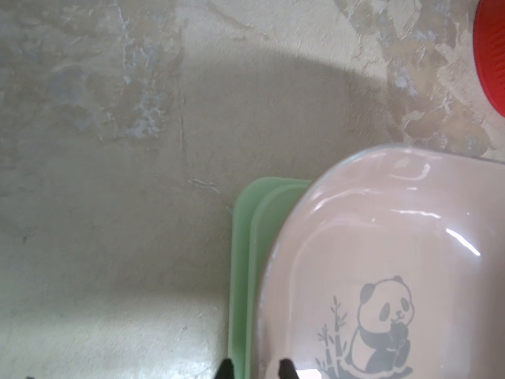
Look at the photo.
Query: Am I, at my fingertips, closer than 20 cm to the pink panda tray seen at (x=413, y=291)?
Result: yes
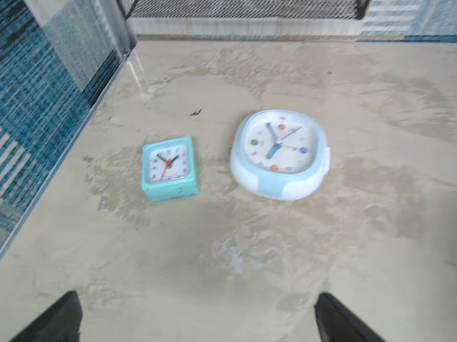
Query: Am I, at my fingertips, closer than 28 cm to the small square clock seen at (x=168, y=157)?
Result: yes
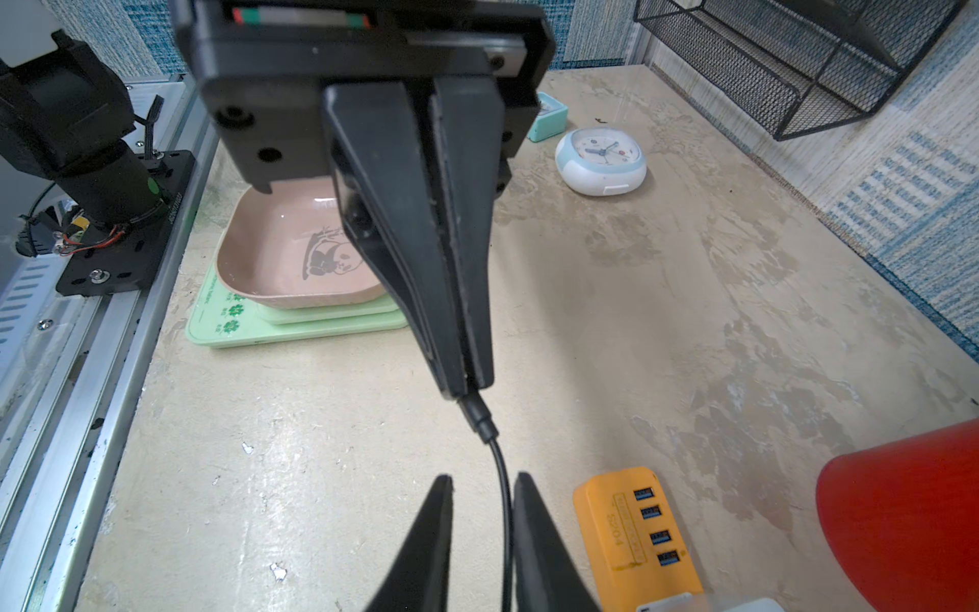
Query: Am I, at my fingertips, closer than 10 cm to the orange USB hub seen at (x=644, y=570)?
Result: no
